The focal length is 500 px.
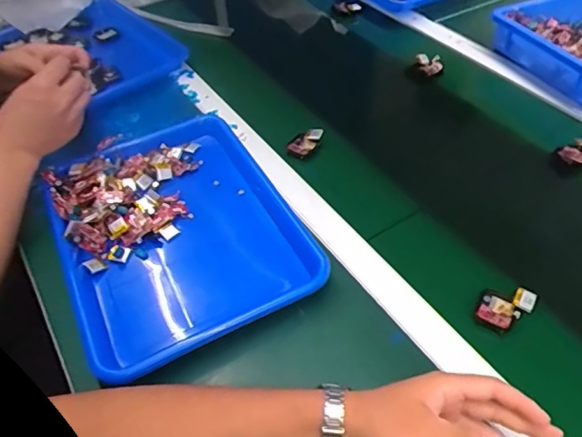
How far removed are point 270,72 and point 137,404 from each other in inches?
46.94

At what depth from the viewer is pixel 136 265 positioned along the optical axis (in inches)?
22.15

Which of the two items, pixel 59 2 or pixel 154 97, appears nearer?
pixel 154 97

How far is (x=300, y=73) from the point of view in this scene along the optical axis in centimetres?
151.1

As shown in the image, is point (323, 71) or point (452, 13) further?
point (323, 71)

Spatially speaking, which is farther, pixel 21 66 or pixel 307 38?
pixel 307 38

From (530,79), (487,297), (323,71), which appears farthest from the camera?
(323,71)

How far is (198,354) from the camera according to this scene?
498 mm

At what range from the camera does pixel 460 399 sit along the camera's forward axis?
1.252 ft

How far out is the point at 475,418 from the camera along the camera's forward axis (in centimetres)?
39.5

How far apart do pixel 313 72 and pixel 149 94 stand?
845mm

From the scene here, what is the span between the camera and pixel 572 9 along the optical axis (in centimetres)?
84.7

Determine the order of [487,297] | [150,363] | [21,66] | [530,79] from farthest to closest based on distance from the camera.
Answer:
1. [530,79]
2. [21,66]
3. [487,297]
4. [150,363]

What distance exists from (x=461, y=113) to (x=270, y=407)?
1.387 meters

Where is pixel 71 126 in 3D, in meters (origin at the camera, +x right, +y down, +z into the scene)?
(-0.257, -0.108, 0.582)

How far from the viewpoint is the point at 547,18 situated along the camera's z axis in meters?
0.820

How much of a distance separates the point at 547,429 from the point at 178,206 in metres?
0.433

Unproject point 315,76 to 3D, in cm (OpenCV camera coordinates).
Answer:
(7.6, -44.2, 154.1)

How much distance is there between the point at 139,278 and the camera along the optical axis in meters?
0.560

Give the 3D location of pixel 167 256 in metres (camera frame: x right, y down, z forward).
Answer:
(-0.143, 0.044, 0.574)

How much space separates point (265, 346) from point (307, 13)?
3.379ft

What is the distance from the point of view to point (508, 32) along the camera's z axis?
781 mm

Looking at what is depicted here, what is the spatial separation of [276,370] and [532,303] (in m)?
0.264
